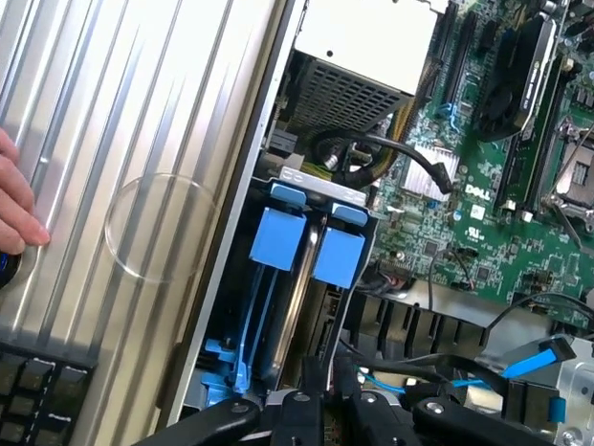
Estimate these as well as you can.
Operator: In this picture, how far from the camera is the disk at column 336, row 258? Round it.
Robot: 0.18 m.
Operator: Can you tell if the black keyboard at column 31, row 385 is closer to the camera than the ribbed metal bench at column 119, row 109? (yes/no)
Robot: Yes.
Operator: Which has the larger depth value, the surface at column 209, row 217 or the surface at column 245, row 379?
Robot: The surface at column 209, row 217.
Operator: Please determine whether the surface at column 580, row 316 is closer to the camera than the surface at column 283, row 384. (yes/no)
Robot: No.
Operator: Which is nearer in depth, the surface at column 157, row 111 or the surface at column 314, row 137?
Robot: The surface at column 314, row 137.
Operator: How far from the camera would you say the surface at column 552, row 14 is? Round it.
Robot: 0.29 m.
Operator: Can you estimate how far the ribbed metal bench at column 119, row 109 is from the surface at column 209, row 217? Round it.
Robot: 0.12 m.
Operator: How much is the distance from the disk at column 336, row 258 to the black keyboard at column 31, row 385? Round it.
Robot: 0.26 m.
